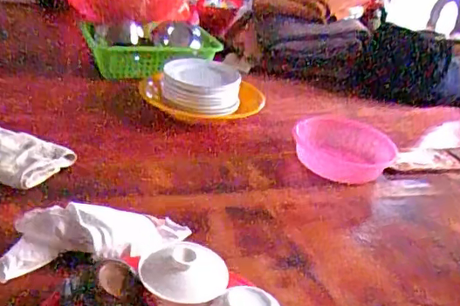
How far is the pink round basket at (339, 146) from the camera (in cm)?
90.2
